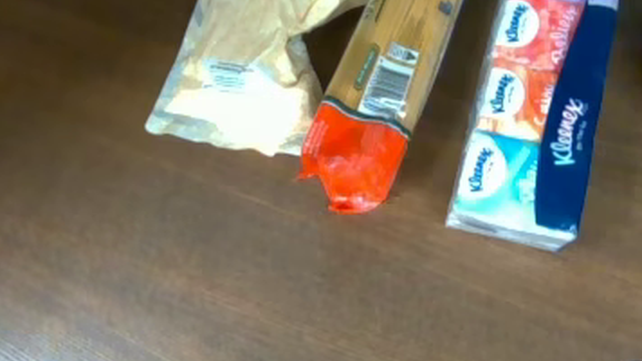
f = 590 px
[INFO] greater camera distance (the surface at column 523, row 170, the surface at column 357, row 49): the surface at column 357, row 49
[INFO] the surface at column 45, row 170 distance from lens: 18.3 inches
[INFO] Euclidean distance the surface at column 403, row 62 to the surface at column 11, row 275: 12.9 inches
